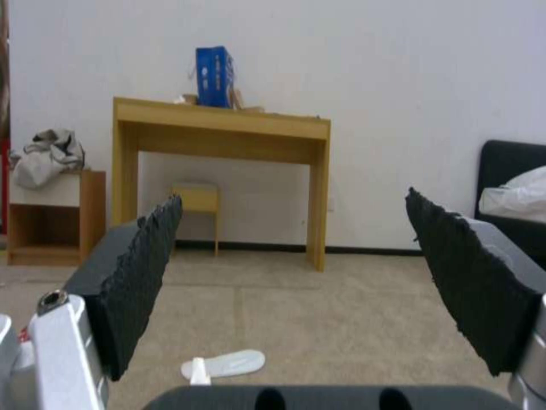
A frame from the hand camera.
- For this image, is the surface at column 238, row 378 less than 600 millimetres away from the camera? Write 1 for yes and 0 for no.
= 0
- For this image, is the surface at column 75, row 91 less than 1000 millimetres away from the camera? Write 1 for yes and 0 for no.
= 0
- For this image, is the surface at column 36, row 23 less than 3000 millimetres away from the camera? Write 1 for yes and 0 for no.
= 1
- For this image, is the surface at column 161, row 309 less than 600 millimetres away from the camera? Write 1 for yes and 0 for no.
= 0
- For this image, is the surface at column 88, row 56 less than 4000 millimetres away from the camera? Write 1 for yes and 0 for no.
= 1
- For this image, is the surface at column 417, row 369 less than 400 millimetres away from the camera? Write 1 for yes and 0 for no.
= 0
